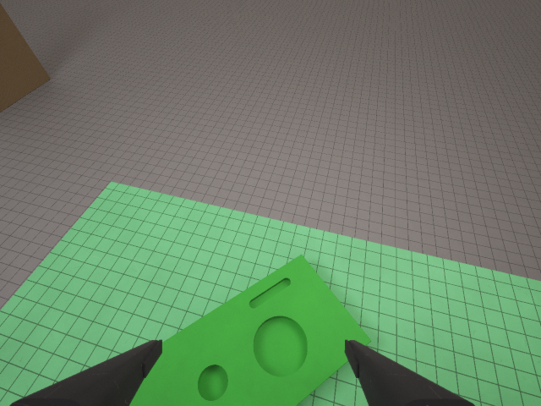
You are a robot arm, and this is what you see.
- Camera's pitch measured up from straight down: 38°
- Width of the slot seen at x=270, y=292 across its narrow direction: 0.9 centimetres
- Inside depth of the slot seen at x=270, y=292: 0.6 centimetres
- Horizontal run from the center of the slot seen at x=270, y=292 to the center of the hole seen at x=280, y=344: 5.0 centimetres
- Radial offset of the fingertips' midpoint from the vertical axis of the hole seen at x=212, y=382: 4.2 centimetres
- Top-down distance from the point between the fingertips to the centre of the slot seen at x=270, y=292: 6.9 centimetres
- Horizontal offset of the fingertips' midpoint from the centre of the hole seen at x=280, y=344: 2.7 centimetres
